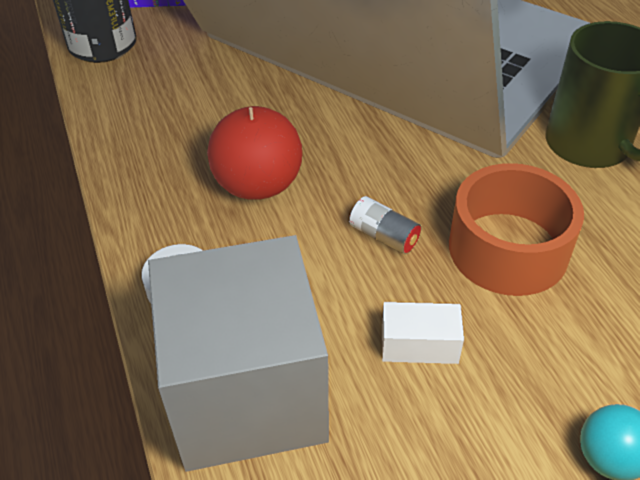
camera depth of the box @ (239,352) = 40.7 centimeters.
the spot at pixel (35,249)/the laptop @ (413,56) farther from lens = The spot at pixel (35,249).
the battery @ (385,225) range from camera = 57.3 centimeters.
